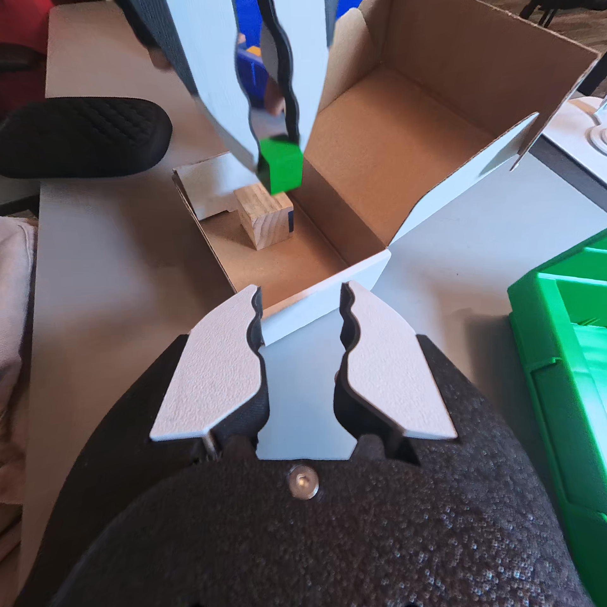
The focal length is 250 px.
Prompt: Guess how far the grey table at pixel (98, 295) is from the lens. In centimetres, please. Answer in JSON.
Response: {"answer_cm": 21.3}

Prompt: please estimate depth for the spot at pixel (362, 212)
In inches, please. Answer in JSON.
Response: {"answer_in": 7.6}

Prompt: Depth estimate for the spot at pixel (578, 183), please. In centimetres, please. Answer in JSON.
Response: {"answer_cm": 30.3}

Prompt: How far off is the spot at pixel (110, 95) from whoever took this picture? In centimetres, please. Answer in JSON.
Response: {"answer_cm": 35.0}

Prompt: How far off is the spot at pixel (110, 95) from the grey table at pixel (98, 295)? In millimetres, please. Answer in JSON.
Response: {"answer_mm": 326}

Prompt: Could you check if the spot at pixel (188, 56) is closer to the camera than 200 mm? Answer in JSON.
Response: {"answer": true}

